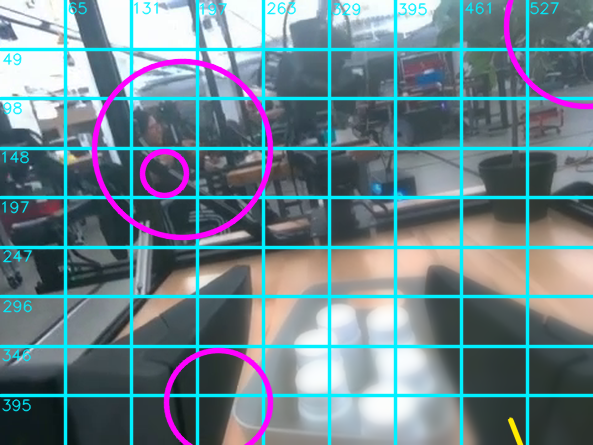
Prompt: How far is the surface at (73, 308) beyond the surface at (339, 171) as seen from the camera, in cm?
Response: 215.6 cm

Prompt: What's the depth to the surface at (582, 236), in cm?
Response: 57.1 cm

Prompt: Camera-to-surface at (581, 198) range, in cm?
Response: 65.1 cm

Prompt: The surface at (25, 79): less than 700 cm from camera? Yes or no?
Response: Yes

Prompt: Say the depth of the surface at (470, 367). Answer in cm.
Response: 8.3 cm

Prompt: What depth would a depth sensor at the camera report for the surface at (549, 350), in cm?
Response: 6.1 cm

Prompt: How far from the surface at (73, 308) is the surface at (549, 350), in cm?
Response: 326.6 cm

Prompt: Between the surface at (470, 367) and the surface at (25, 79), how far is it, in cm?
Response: 527.0 cm

